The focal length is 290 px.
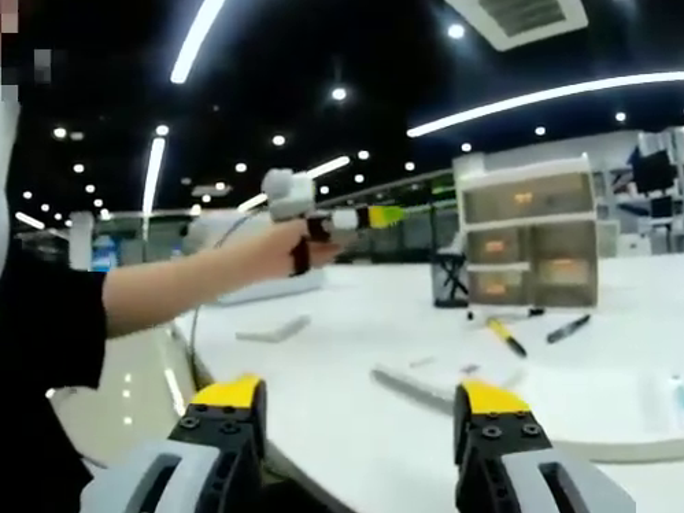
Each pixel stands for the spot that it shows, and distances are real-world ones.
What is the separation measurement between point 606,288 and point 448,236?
5.424 m

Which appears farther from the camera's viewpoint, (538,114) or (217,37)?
(538,114)

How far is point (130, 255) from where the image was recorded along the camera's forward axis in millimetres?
5006

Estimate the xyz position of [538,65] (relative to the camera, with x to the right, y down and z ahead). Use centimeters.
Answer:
(219.9, -220.5, 221.4)

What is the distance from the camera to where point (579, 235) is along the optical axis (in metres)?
0.310

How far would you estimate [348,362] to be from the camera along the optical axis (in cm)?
31.1

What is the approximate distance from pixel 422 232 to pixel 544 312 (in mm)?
5308

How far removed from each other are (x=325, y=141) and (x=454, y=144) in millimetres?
2390

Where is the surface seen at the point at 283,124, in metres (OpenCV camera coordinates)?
(-0.889, -1.918, 3.880)

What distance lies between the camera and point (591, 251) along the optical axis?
0.297 m

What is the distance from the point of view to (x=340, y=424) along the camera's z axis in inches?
7.41

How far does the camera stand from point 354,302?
2.171 feet

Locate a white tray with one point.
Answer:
[620, 414]

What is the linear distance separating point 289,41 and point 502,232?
9.222 ft

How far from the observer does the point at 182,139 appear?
12.264 feet

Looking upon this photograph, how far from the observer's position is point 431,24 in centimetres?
194.4

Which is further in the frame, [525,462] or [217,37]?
[217,37]

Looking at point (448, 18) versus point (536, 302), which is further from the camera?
point (448, 18)
